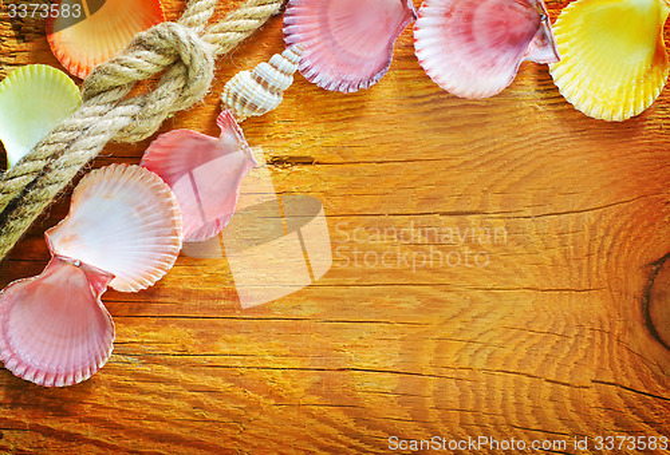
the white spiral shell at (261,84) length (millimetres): 35
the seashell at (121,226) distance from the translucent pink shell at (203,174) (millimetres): 33
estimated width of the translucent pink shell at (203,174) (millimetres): 39
